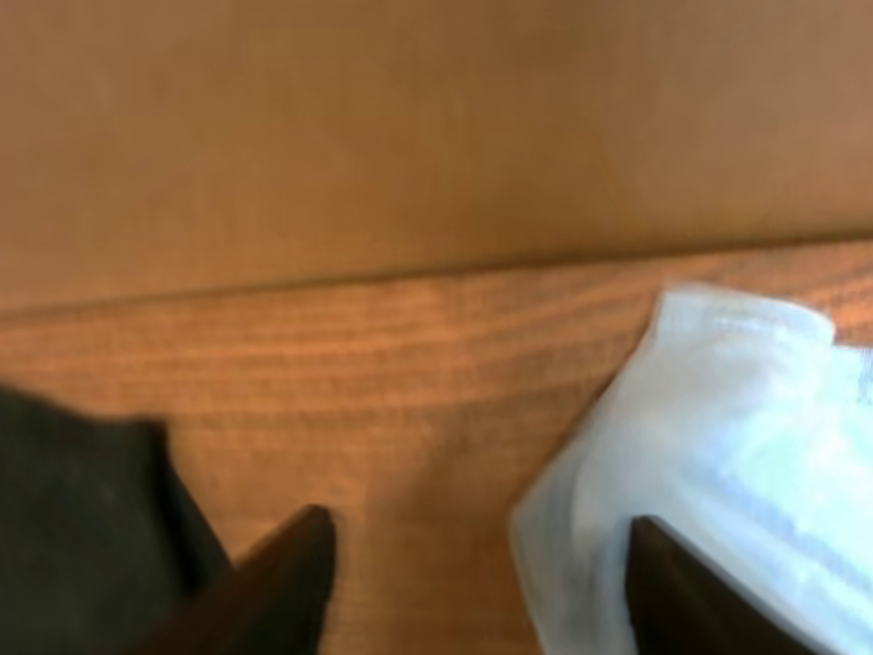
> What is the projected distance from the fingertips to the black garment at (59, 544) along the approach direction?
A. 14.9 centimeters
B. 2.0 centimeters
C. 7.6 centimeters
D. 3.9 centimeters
C. 7.6 centimeters
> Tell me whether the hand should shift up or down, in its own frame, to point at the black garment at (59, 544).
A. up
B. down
B. down
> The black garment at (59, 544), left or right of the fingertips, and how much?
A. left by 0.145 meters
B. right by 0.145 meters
A. left by 0.145 meters
